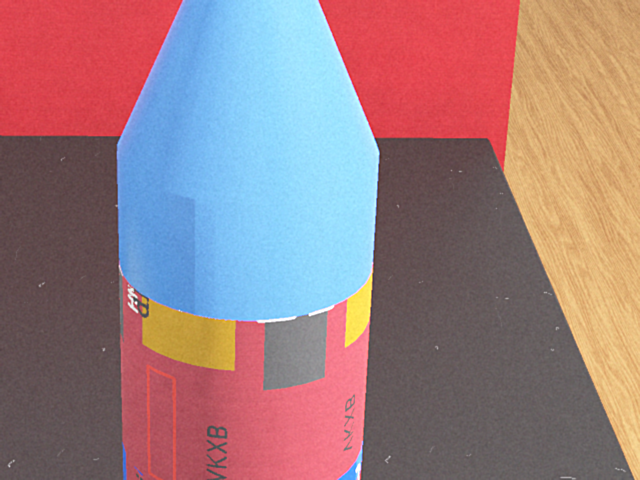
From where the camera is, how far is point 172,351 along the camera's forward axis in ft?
1.518

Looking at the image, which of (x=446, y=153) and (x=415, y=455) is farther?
(x=446, y=153)

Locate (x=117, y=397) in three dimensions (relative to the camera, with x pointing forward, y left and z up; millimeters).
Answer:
(694, 87, -68)

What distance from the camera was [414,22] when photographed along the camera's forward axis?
3.060 feet

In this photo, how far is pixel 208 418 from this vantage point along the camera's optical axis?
46.8 centimetres

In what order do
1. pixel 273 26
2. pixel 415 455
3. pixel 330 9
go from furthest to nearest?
pixel 330 9 → pixel 415 455 → pixel 273 26

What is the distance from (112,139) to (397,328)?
0.266m

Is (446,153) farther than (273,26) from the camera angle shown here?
Yes

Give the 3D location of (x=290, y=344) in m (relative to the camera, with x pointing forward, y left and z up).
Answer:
(0.459, 0.008, -0.030)

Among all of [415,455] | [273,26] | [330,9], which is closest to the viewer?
[273,26]

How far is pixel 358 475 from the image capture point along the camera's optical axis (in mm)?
511

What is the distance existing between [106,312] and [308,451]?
299 millimetres

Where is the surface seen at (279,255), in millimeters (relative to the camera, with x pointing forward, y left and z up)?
(445, 11, -4)

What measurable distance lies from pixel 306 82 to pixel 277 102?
0.034ft

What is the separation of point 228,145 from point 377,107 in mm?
525

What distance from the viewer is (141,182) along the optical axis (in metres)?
0.448

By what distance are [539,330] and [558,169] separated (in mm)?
1841

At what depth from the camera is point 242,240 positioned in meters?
0.441

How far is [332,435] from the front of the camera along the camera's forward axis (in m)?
0.483

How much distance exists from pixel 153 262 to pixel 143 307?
1.7cm

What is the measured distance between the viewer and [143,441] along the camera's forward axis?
0.486 meters

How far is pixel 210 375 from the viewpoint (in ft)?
1.513
